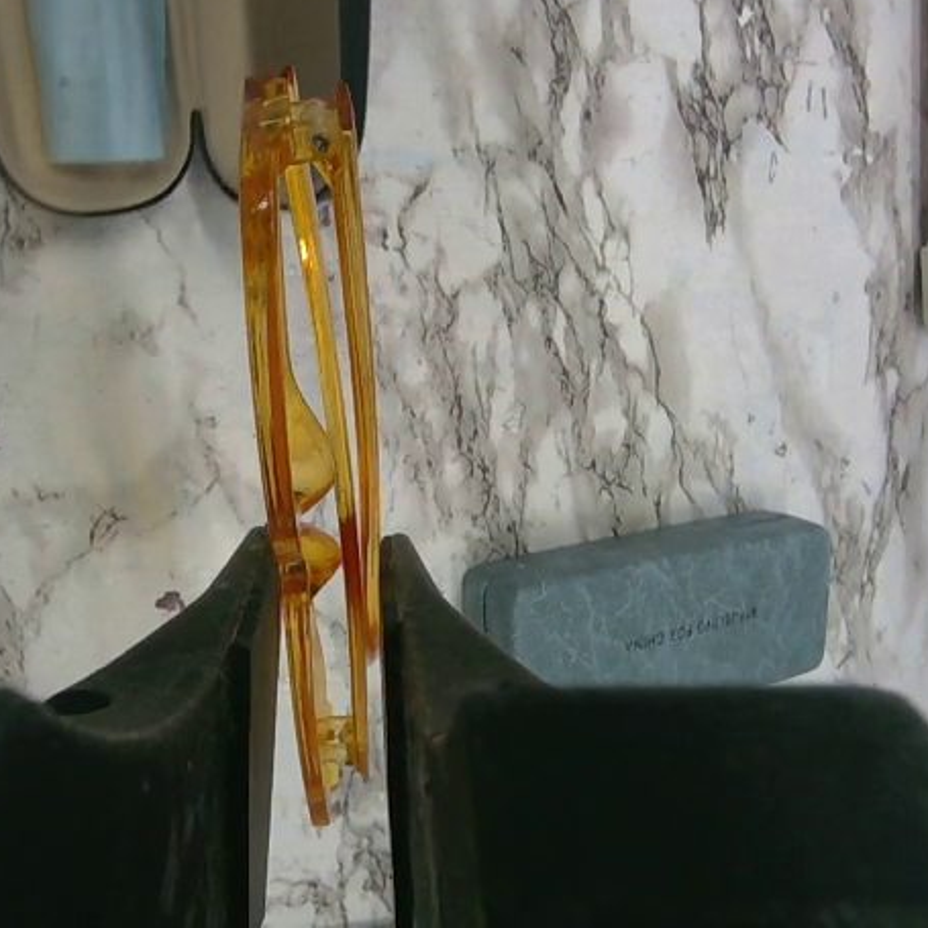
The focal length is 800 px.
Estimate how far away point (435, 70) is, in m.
0.274
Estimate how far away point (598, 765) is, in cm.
3.1
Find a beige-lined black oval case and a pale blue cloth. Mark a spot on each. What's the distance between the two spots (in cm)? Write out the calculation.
Beige-lined black oval case: pixel (160, 41), depth ≈ 21.6 cm
Pale blue cloth: pixel (96, 1), depth ≈ 20.2 cm
Offset in the image plane ≈ 1.3 cm
Depth offset = 21.6 - 20.2 = 1.4 cm
Straight-line distance = √(offset in the image plane² + depth offset²) = √(1.3² + 1.4²) = 1.9 cm
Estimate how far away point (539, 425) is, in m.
0.310
